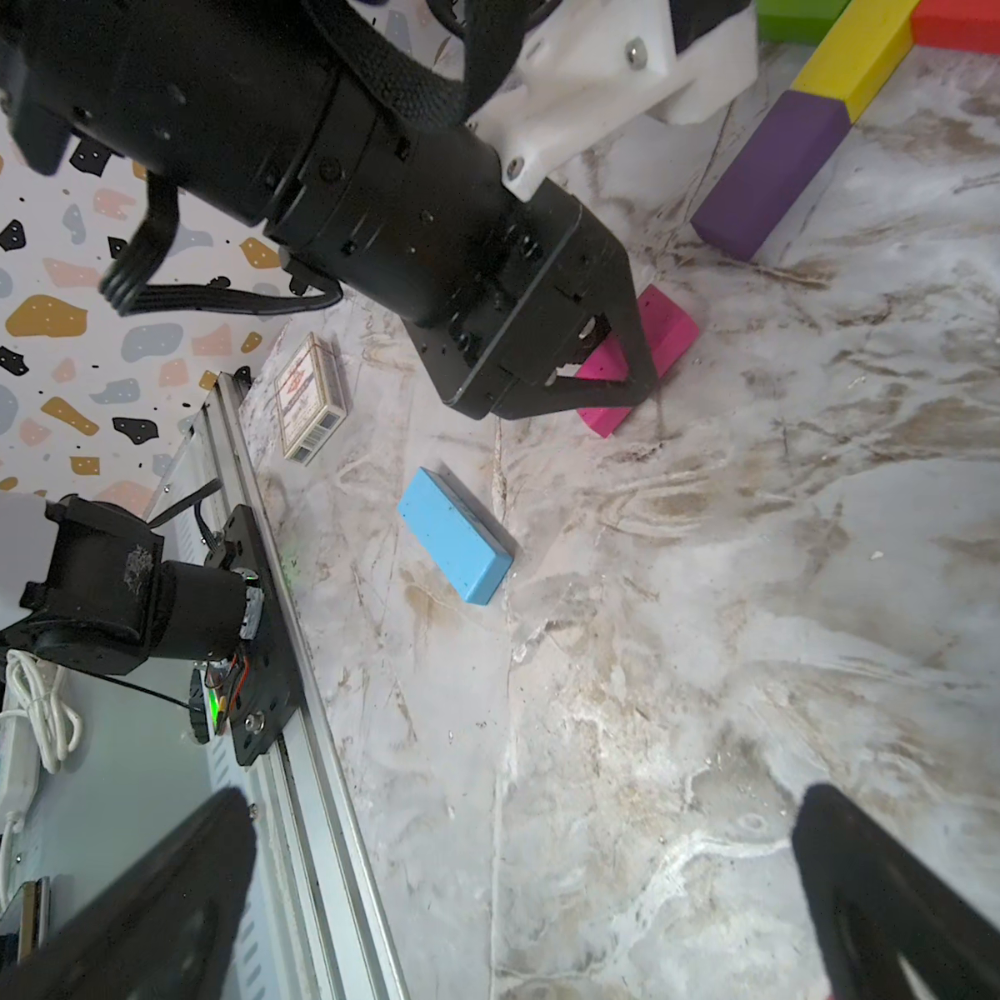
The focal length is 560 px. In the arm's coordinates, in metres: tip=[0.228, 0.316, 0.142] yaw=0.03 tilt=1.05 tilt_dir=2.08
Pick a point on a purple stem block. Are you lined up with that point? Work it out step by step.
Purple stem block: at (770, 174)
Spot straight below the gripper: (771, 792)
Error right in the picture ≈ 0.041 m
Error up in the picture ≈ 0.215 m
Picture right, in the arm's axes = (cos(yaw), sin(yaw)) = (cos(0.03), sin(0.03)) = (1.000, 0.030)
Picture up, in the arm's axes = (-sin(yaw), cos(yaw)) = (-0.030, 1.000)
Move = error right × picture right + error up × picture up = 0.041 × (1.000, 0.030) + 0.215 × (-0.030, 1.000) = (0.035, 0.216) m
Target = tip + move = (0.228, 0.316) + (0.035, 0.216) = (0.263, 0.532) m
Length of the move = √(0.035² + 0.216²) = 0.219 m
Lined up (within 0.02 m)? 0.219 ≥ 0.02, so no
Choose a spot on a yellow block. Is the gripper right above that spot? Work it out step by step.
Yellow block: at (856, 46)
Spot straight below the gripper: (771, 792)
Error right in the picture ≈ 0.081 m
Error up in the picture ≈ 0.250 m
Picture right, in the arm's axes = (cos(yaw), sin(yaw)) = (cos(0.03), sin(0.03)) = (1.000, 0.030)
Picture up, in the arm's axes = (-sin(yaw), cos(yaw)) = (-0.030, 1.000)
Move = error right × picture right + error up × picture up = 0.081 × (1.000, 0.030) + 0.250 × (-0.030, 1.000) = (0.074, 0.252) m
Target = tip + move = (0.228, 0.316) + (0.074, 0.252) = (0.302, 0.568) m
Length of the move = √(0.074² + 0.252²) = 0.263 m
Lined up (within 0.02 m)? 0.263 ≥ 0.02, so no
